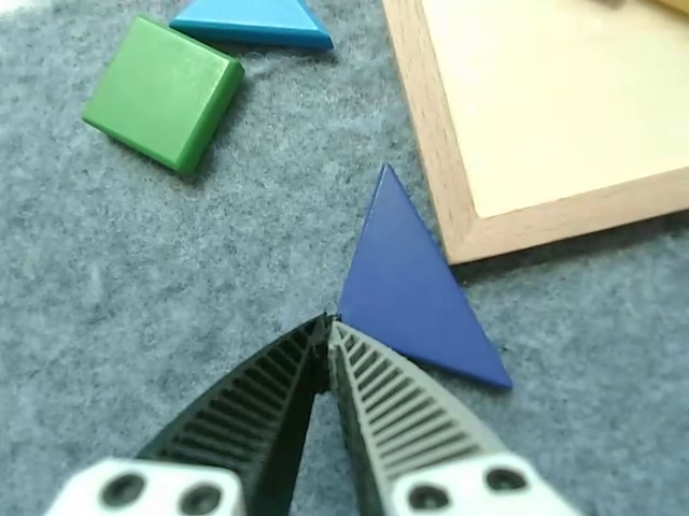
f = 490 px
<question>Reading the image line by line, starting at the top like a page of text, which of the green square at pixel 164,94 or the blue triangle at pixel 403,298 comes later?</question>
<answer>the blue triangle</answer>
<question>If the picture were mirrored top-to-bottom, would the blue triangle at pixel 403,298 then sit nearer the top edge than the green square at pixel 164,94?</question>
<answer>yes</answer>
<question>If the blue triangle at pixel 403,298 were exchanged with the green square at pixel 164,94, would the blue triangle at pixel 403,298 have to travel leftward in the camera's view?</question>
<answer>yes</answer>
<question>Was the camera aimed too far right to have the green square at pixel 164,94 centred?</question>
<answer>yes</answer>
